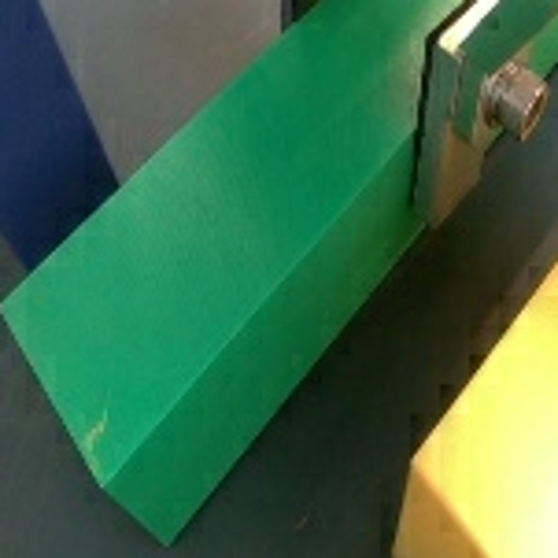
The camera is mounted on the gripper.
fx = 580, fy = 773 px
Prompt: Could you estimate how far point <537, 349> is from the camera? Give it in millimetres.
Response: 84 mm

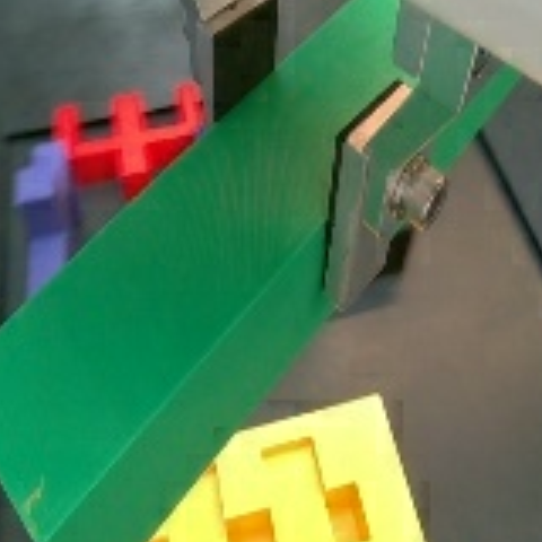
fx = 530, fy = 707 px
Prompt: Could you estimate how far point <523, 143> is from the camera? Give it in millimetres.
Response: 606 mm

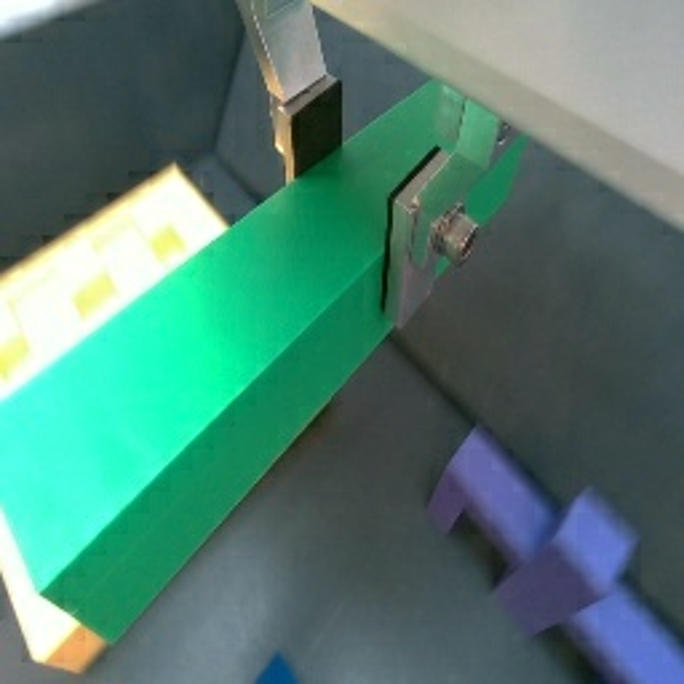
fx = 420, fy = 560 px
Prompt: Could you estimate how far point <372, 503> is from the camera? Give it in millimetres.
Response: 330 mm

